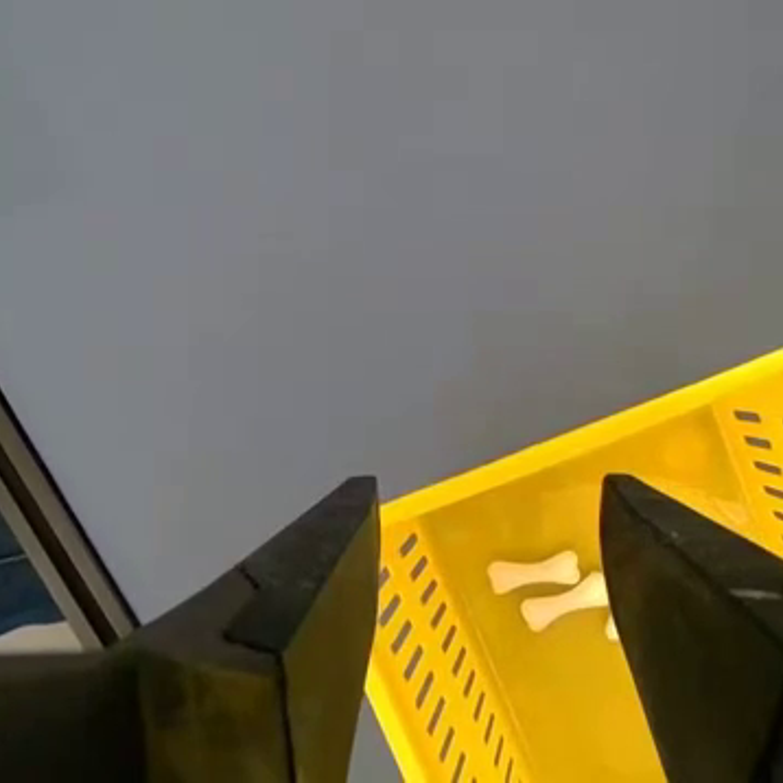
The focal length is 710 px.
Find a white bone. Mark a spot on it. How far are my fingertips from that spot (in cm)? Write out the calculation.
Where the fingertips would meet: pixel (501, 511), depth ≈ 10.9 cm
White bone: pixel (556, 571), depth ≈ 20.0 cm
Forward = object depth − fingertip depth = 20.0 − 10.9 = 9.1 cm
Right of the fingertips ≈ 2.4 cm
Down from the fingertips ≈ 3.3 cm
Total distance = √(forward² + right² + down²) = √(9.1² + 2.4² + 3.3²) = 10.0 cm
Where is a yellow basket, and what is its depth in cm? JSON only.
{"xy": [504, 698], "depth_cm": 21.1}
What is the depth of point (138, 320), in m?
0.211
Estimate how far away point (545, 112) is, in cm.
18.8
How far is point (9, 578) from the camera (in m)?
0.263
